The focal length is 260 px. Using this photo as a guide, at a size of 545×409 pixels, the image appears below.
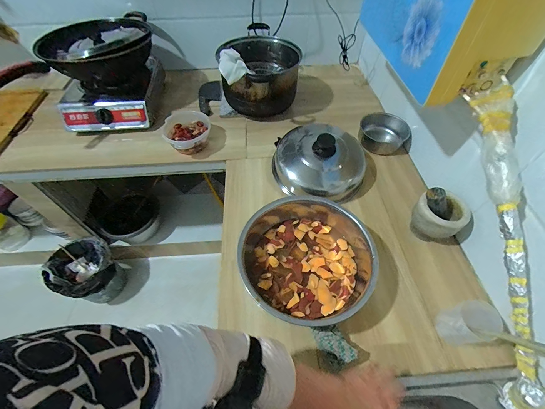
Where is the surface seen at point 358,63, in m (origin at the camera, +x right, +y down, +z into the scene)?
(0.378, -0.622, 1.131)

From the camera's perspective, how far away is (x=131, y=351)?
0.195 m

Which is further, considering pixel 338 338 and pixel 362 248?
pixel 362 248

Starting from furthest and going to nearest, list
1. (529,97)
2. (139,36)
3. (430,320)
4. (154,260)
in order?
(154,260), (139,36), (430,320), (529,97)

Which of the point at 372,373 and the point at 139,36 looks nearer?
the point at 372,373

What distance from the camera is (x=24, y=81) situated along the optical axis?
82.7 centimetres

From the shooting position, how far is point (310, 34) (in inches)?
41.64

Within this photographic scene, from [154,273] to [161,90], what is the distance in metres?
0.856

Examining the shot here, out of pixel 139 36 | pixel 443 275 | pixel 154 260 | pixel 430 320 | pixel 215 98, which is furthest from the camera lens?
pixel 154 260

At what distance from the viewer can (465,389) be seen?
471mm

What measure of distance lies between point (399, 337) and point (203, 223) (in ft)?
3.442

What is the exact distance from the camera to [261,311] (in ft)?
1.797

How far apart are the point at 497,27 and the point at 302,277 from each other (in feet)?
1.764

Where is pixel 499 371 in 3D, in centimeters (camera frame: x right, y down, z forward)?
(42.1, 30.8, 47.5)

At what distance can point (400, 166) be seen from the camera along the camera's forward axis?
0.792 m

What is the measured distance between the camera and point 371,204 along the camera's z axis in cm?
70.7

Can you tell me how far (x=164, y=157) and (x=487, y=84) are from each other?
83.2 cm

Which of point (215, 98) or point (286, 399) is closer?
point (286, 399)

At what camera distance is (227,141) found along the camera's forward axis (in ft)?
2.778

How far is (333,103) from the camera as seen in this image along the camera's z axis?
1.117m

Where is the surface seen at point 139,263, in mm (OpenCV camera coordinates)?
(-660, 293, 1272)

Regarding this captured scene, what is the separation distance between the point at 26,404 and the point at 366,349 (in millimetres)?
526

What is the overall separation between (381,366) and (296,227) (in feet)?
1.045
